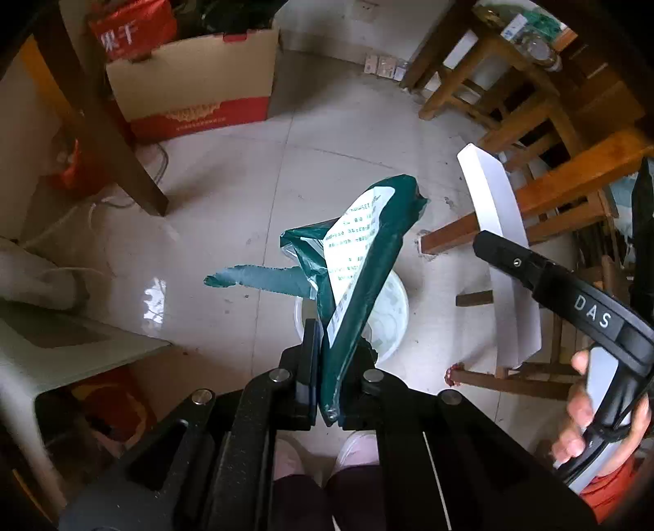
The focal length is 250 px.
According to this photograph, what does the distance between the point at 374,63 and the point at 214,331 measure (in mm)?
1015

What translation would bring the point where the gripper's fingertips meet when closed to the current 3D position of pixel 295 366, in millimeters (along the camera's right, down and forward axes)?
(-11, 1, -49)

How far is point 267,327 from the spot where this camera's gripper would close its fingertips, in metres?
0.402

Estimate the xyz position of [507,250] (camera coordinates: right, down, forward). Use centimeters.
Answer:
(10.0, -0.7, 11.3)

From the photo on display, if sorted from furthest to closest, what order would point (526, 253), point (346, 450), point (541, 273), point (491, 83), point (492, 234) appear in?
point (491, 83) > point (346, 450) > point (492, 234) > point (526, 253) > point (541, 273)

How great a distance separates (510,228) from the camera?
139 millimetres

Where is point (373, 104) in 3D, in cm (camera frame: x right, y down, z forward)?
(15.3, -52.6, 70.6)

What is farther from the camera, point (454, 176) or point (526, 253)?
point (454, 176)

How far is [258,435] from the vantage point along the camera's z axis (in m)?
0.048

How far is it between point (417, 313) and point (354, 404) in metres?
0.572

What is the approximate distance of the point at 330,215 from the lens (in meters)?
0.585

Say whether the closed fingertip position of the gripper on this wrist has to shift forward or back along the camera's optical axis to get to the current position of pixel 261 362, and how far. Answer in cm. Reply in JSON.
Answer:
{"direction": "forward", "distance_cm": 35.0}

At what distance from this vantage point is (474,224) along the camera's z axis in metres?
0.434

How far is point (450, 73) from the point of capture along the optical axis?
53.2 cm

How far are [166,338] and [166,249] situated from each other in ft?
0.639

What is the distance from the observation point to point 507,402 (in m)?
0.634

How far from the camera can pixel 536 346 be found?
0.119 meters

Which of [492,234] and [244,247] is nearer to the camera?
[492,234]

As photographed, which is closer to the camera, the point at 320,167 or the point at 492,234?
the point at 492,234

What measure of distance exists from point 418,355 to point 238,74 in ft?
2.568

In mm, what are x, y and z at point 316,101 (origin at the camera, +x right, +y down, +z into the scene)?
(-34, -495, 653)

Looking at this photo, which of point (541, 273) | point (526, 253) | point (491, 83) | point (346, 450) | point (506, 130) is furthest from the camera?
point (491, 83)

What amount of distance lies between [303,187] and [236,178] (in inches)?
6.46

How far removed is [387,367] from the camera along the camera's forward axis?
0.544m

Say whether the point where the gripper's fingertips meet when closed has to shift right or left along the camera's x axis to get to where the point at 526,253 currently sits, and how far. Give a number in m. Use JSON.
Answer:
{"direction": "right", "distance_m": 0.105}

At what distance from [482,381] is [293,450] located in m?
0.456

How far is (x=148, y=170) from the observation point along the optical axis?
49.3cm
